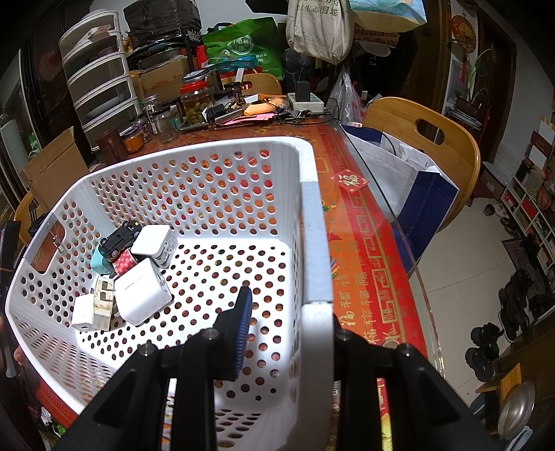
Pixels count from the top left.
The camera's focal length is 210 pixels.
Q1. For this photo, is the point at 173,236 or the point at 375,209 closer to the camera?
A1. The point at 173,236 is the nearer one.

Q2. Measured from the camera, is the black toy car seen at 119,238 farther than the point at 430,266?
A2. no

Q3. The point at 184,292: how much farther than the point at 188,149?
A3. Roughly 3.4 cm farther from the camera.

